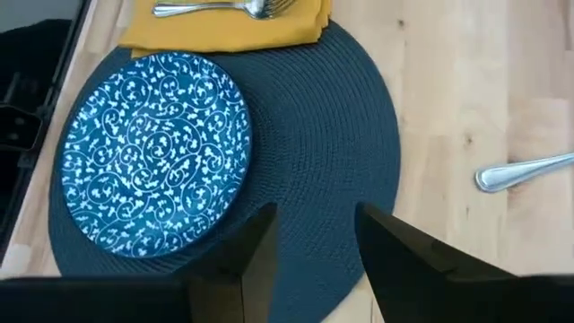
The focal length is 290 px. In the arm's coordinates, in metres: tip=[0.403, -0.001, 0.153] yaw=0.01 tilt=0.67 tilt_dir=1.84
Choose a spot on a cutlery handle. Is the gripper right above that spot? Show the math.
Cutlery handle: pixel (497, 178)
Where the gripper would land: (337, 233)
Gap right in the picture ≈ 0.131 m
Gap up in the picture ≈ 0.043 m
Picture right, in the arm's axes = (cos(yaw), sin(yaw)) = (cos(0.01), sin(0.01)) = (1.000, 0.010)
Picture up, in the arm's axes = (-sin(yaw), cos(yaw)) = (-0.010, 1.000)
Move = gap right × picture right + gap up × picture up = 0.131 × (1.000, 0.010) + 0.043 × (-0.010, 1.000) = (0.131, 0.044) m
New position = tip + move = (0.403, -0.001) + (0.131, 0.044) = (0.534, 0.043) m
Distance to move = √(0.131² + 0.044²) = 0.138 m
Lined up (within 0.02 m)? 0.138 ≥ 0.02, so no
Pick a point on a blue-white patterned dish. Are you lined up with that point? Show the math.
Blue-white patterned dish: pixel (158, 143)
Where the gripper would land: (337, 233)
Gap right in the picture ≈ -0.183 m
Gap up in the picture ≈ 0.094 m
Picture right, in the arm's axes = (cos(yaw), sin(yaw)) = (cos(0.01), sin(0.01)) = (1.000, 0.010)
Picture up, in the arm's axes = (-sin(yaw), cos(yaw)) = (-0.010, 1.000)
Move = gap right × picture right + gap up × picture up = -0.183 × (1.000, 0.010) + 0.094 × (-0.010, 1.000) = (-0.184, 0.092) m
New position = tip + move = (0.403, -0.001) + (-0.184, 0.092) = (0.219, 0.091) m
Distance to move = √((-0.184)² + 0.092²) = 0.206 m
Lined up (within 0.02 m)? 0.206 ≥ 0.02, so no
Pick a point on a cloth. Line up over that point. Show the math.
Cloth: pixel (218, 30)
Where the gripper would land: (337, 233)
Gap right in the picture ≈ -0.120 m
Gap up in the picture ≈ 0.220 m
Picture right, in the arm's axes = (cos(yaw), sin(yaw)) = (cos(0.01), sin(0.01)) = (1.000, 0.010)
Picture up, in the arm's axes = (-sin(yaw), cos(yaw)) = (-0.010, 1.000)
Move = gap right × picture right + gap up × picture up = -0.120 × (1.000, 0.010) + 0.220 × (-0.010, 1.000) = (-0.122, 0.219) m
New position = tip + move = (0.403, -0.001) + (-0.122, 0.219) = (0.281, 0.218) m
Distance to move = √((-0.122)² + 0.219²) = 0.251 m
Lined up to begin with (within 0.02 m)? 0.251 ≥ 0.02, so no
